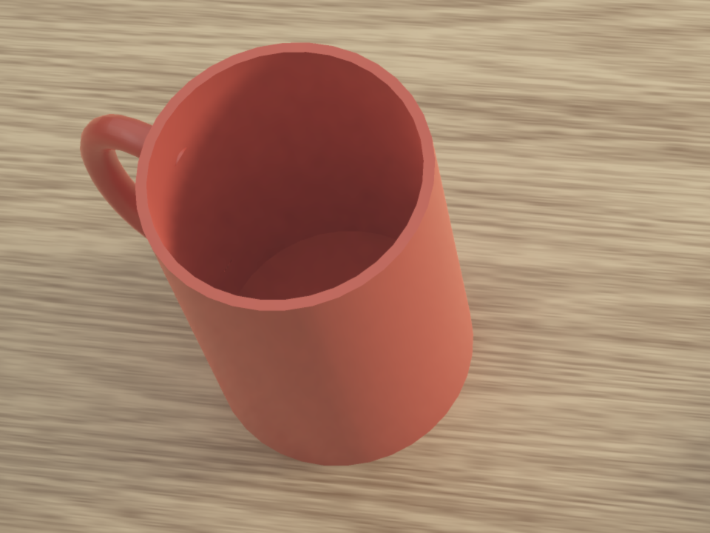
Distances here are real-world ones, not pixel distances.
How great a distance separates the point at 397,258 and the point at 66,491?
0.160 m

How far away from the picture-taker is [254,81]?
60.8 centimetres

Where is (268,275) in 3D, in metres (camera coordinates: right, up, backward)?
(-0.027, -0.003, -0.691)

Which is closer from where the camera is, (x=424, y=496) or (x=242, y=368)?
(x=242, y=368)

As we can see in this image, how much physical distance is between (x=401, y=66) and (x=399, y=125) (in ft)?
0.385

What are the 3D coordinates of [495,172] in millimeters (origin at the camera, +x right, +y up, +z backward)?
(44, 30, -700)

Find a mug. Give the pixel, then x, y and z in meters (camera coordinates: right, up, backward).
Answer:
(299, 220), at (-0.017, 0.014, -0.683)

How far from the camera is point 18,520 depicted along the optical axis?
0.671 m

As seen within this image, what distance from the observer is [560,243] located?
686mm

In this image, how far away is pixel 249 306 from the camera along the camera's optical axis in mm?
566

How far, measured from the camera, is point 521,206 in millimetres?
694

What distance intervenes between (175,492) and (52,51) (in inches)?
6.54

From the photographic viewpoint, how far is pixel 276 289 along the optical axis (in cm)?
68.8

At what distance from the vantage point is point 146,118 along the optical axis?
0.727 metres

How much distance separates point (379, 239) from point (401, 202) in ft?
0.109

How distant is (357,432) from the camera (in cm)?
64.2

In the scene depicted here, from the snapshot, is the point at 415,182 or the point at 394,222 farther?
the point at 394,222

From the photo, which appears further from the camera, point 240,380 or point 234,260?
point 234,260
